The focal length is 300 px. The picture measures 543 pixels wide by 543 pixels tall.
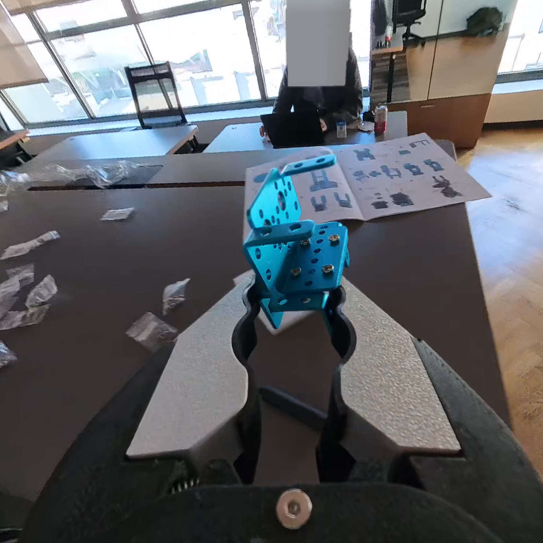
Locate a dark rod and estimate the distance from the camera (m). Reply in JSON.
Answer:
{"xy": [293, 406], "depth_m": 0.274}

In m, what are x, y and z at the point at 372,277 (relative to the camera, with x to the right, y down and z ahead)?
(0.141, 0.012, 0.392)

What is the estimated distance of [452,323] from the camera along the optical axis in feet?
1.024

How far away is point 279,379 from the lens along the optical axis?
0.312 metres

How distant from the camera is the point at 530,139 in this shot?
2566mm

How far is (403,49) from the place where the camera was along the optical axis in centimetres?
242.5

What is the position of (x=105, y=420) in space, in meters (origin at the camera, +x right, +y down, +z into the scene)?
(-0.038, 0.036, 0.070)

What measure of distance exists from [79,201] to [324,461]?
794mm

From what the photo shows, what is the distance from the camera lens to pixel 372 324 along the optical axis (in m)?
0.094

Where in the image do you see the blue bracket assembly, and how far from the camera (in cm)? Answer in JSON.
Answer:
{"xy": [295, 252], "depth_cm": 12.3}

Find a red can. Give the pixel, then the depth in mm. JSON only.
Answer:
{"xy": [380, 118], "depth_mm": 1645}

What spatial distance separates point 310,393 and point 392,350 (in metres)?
0.234

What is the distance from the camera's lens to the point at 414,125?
2692mm

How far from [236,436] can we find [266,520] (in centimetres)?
2.4

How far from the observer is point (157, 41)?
3606 mm

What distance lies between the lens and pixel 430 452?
5.5 cm

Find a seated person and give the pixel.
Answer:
[318, 103]

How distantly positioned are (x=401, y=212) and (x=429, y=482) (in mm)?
487
